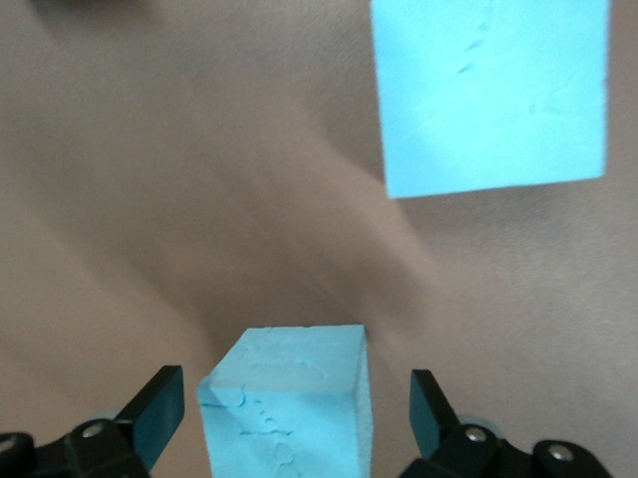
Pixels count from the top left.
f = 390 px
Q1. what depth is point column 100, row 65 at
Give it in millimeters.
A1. Around 190 mm.

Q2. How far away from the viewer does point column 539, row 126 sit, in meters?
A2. Somewhere near 0.107 m.

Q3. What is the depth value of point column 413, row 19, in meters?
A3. About 0.108 m.

